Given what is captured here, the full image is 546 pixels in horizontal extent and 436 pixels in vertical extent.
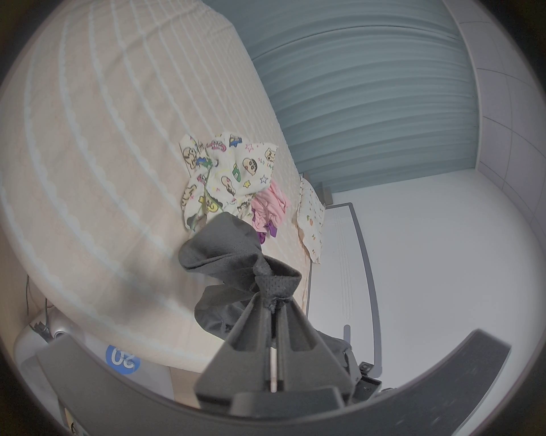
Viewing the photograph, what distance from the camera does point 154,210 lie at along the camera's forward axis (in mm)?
217

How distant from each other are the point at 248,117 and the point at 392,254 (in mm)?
1265

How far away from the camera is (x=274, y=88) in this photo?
1151mm

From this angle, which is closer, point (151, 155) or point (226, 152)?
point (151, 155)

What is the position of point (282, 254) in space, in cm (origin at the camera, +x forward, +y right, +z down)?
(68.3, 4.8, 17.1)

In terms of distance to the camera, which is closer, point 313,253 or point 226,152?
point 226,152

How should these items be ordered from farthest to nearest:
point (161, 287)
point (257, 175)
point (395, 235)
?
point (395, 235), point (257, 175), point (161, 287)

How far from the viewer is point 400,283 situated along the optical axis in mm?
703

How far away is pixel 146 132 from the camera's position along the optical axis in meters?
0.20

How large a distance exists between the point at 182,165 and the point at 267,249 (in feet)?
1.34

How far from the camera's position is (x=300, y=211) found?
3.277 ft

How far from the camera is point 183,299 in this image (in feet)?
0.76

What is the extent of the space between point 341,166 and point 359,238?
88.7 centimetres

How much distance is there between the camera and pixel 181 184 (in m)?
0.27

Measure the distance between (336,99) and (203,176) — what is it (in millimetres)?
1521

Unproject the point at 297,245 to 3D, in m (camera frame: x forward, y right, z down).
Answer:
(0.916, 0.163, 0.173)

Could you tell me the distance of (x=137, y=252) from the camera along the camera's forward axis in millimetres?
179

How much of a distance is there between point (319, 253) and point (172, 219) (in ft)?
3.50

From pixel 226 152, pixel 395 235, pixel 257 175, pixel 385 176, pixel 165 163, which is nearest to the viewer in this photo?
pixel 165 163

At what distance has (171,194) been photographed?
0.25m

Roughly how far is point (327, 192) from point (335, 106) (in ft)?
3.11

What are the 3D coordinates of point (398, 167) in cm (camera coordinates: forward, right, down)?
(133.9, 147.8, -58.8)

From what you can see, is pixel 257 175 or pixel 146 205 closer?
pixel 146 205
